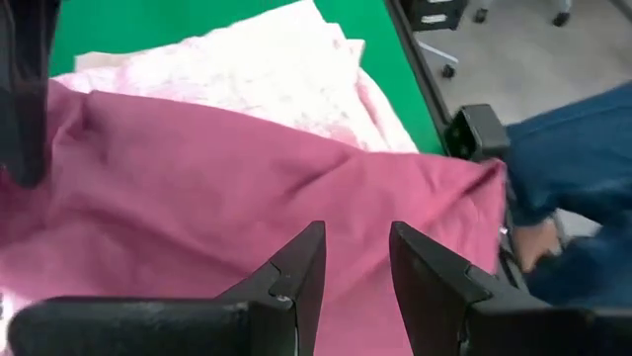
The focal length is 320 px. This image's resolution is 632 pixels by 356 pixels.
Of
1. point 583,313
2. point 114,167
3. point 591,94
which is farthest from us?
point 591,94

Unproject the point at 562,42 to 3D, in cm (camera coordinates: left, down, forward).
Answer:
(-121.6, -69.3, 157.8)

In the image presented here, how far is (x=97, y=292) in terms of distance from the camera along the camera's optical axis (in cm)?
14.0

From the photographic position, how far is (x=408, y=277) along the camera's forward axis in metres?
0.085

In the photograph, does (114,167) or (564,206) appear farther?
(564,206)

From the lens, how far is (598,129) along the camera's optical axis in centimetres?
47.5

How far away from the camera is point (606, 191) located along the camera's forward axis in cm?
48.0

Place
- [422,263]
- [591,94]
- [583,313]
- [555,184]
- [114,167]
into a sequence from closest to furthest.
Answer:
[583,313], [422,263], [114,167], [555,184], [591,94]

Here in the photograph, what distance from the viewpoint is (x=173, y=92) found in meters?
0.209

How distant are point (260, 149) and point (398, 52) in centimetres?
27.6

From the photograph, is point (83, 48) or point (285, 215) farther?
point (83, 48)

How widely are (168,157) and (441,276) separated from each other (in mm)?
132

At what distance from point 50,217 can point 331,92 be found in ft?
0.517

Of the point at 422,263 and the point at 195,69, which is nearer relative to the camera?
the point at 422,263

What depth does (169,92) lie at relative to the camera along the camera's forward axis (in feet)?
0.687

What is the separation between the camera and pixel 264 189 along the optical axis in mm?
154

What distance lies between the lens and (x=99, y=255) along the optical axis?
0.142 meters

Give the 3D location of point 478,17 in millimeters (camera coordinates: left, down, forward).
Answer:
(-828, -848, 1642)

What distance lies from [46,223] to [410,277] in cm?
16.0

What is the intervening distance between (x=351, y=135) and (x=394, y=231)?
9.9 cm

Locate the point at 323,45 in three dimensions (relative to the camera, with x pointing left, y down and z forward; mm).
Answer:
(-3, -90, 212)

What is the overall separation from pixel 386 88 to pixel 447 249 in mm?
289

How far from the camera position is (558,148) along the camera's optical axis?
19.62 inches
